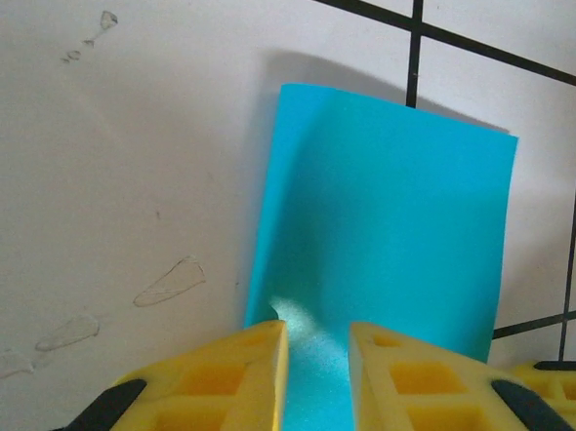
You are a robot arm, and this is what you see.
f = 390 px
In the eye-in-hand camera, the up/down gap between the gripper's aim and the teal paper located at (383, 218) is 0.02 meters up.
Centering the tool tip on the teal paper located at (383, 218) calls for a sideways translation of 0.02 meters right.
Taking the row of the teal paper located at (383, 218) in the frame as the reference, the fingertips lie below it.
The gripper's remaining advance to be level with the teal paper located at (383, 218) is 0.03 meters.
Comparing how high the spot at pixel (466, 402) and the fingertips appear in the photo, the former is lower.
